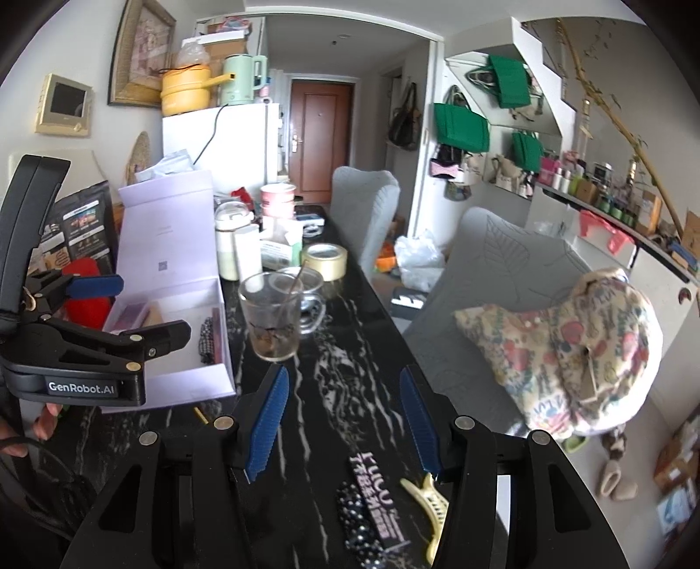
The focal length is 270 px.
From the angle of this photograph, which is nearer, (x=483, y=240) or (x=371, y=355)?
(x=371, y=355)

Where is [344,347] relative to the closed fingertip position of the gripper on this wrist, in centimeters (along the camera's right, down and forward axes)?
(-0.1, 4.1, 29.2)

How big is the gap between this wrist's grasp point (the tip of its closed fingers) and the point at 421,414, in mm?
52

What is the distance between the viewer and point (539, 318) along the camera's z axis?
331 millimetres

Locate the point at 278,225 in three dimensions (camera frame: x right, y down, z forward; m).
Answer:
(-0.148, -0.167, 0.586)

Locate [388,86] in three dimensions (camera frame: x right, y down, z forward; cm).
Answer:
(51.8, -248.7, 240.8)

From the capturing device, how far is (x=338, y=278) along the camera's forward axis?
1.970 ft

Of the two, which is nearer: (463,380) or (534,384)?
(534,384)

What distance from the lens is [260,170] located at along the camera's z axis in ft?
3.297

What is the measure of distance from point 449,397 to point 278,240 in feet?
1.626

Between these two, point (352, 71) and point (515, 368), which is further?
point (352, 71)

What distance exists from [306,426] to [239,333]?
0.675 ft

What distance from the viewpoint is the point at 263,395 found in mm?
92

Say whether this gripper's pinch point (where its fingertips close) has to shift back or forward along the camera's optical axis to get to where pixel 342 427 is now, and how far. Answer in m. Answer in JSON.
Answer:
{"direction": "forward", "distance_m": 0.172}

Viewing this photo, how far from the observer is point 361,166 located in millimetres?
3291

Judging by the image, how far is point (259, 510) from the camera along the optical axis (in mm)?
202

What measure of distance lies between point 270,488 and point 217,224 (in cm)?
47.4

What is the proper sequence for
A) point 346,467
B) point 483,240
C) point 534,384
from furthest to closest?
point 483,240
point 534,384
point 346,467

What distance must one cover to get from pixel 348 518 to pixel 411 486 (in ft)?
0.244

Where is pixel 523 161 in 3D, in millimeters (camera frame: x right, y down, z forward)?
(1488, -1144, 1662)

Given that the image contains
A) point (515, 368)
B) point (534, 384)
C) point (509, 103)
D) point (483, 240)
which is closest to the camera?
point (534, 384)

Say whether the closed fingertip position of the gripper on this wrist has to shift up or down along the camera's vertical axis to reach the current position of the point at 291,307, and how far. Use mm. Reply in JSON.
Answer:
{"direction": "up", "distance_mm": 26}

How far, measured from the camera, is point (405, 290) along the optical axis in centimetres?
183.5

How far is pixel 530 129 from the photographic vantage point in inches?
62.34

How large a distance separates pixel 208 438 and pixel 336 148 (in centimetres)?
415.5

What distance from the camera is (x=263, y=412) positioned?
0.084 meters

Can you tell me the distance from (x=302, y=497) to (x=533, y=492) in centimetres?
25.5
